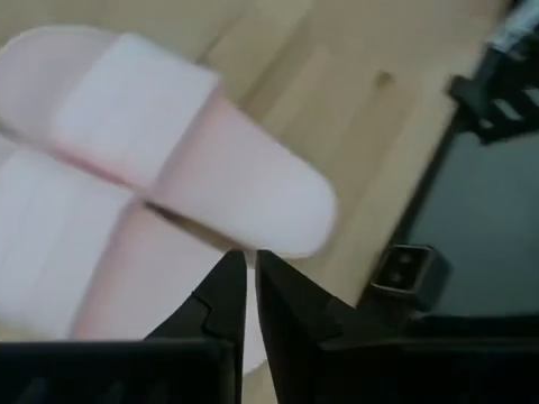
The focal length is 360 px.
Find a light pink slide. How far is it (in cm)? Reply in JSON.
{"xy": [126, 110], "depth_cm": 21.6}
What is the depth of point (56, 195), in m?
0.197
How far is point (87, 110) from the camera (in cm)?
21.4
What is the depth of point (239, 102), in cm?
30.2
